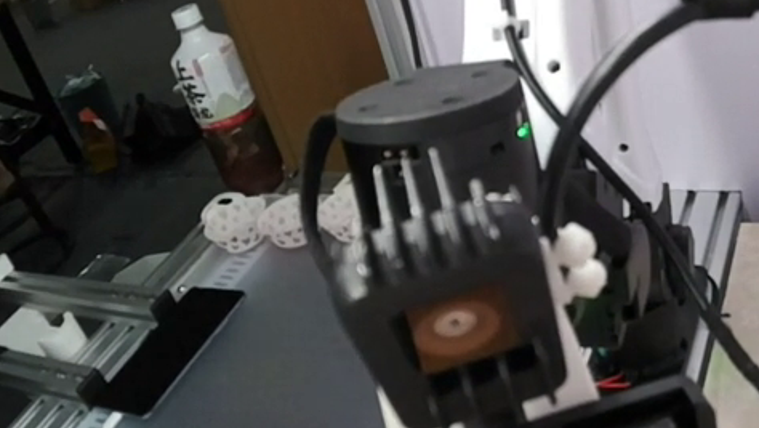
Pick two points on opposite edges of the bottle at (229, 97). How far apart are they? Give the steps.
Actual span: about 7.0 cm
Edges: (193, 113), (251, 89)
Apparent span = sqrt((251 - 193)^2 + (113 - 89)^2) = 63 px
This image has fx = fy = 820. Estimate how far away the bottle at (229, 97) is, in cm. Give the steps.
Distance = focal length * actual span / apparent span = 820 * 7.0 / 63 = 91.1 cm
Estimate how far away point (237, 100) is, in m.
0.880
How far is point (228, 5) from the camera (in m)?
1.497
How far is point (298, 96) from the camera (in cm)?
156.6
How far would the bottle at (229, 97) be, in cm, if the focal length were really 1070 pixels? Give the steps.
Distance = focal length * actual span / apparent span = 1070 * 7.0 / 63 = 118.9 cm
